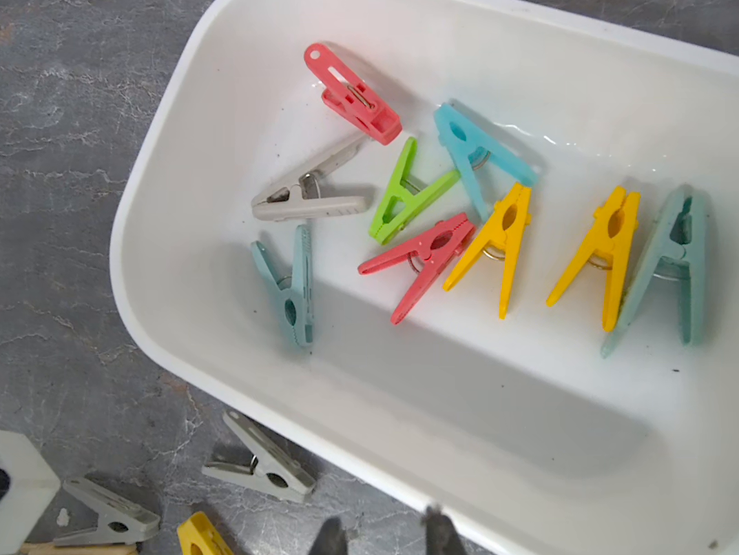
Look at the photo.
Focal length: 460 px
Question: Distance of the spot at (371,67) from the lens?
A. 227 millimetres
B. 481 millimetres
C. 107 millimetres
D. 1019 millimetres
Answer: A

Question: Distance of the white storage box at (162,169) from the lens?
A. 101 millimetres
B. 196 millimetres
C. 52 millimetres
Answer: B

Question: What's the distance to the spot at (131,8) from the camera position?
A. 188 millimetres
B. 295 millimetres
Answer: B

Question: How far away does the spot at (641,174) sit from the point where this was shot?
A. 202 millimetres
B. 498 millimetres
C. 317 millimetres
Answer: A

